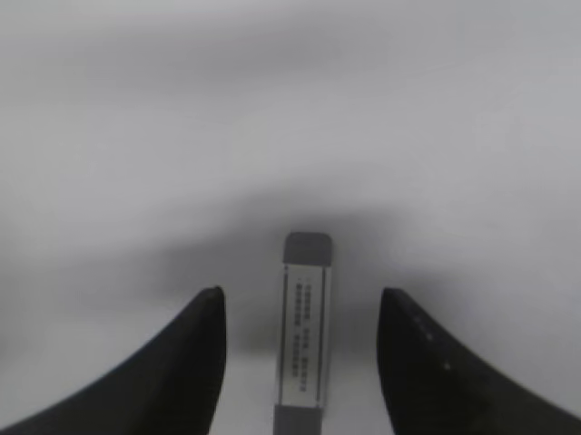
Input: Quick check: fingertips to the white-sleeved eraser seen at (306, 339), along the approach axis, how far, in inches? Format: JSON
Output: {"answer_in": 0.6}
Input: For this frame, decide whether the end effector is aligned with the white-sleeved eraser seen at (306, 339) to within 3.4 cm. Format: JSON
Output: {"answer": true}
